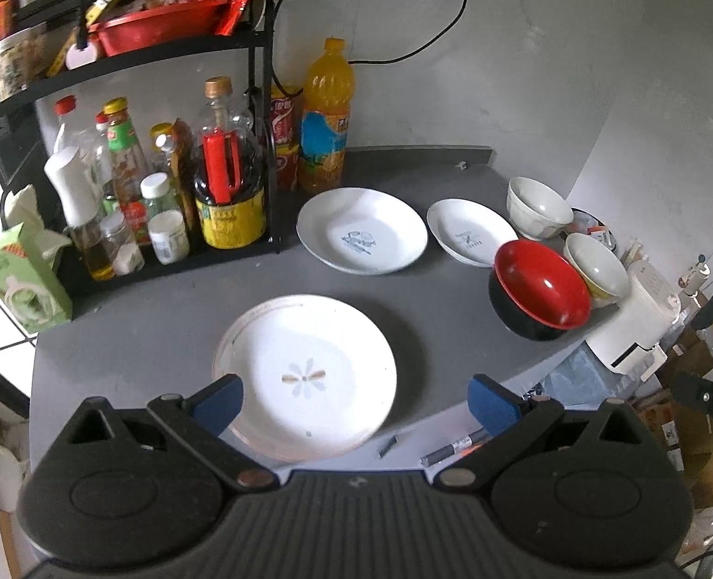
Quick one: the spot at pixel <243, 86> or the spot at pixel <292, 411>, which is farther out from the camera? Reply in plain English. Checking the spot at pixel <292, 411> against the spot at pixel <243, 86>, the farther from the camera turns out to be the spot at pixel <243, 86>.
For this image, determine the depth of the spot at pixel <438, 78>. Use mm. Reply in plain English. As far as I can tell, the spot at pixel <438, 78> is 590 millimeters from the camera.
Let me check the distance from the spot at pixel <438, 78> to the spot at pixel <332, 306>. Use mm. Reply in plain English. From the spot at pixel <438, 78> to the spot at pixel <332, 306> it is 528 millimeters.
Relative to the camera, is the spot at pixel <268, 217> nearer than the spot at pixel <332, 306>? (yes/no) no
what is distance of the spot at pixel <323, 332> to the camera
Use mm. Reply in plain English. Along the camera's viewing axis, the spot at pixel <323, 332> is 401 millimeters out.
